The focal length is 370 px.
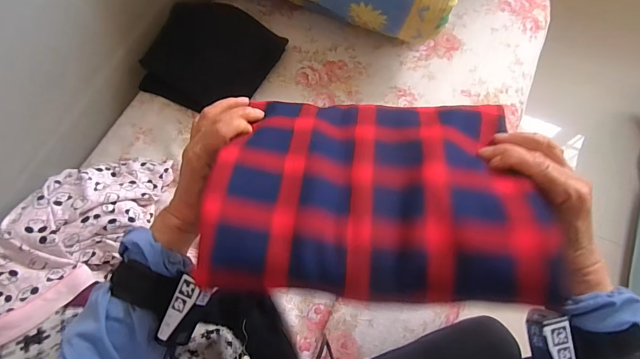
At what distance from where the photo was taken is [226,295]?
0.525m

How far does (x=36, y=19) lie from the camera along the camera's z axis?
55.6 centimetres

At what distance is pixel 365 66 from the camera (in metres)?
0.730

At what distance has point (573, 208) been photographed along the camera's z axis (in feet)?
1.016

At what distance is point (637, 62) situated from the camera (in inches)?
49.22

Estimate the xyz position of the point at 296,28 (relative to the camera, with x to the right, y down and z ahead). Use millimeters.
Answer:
(-47, -312, 770)

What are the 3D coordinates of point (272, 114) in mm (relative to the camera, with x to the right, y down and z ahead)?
(-51, -71, 403)

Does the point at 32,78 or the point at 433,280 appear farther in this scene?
the point at 32,78

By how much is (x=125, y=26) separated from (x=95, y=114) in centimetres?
16.9

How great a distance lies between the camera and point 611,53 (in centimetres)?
131.9

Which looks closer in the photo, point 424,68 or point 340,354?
point 340,354

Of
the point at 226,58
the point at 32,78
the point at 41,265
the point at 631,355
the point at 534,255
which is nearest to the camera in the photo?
the point at 534,255

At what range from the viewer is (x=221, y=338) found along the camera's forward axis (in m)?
0.486

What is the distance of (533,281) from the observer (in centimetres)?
26.4

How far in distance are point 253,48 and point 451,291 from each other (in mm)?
676

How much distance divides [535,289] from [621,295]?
0.117 meters

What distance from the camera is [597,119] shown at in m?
1.356

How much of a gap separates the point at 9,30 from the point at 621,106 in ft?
5.535

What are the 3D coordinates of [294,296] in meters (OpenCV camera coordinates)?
(-0.040, 0.182, 0.571)

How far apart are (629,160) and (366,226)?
4.359 feet

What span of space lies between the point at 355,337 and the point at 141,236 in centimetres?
35.6

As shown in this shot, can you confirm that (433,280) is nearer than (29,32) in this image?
Yes

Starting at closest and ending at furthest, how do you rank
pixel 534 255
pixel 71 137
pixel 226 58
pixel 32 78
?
pixel 534 255
pixel 32 78
pixel 71 137
pixel 226 58
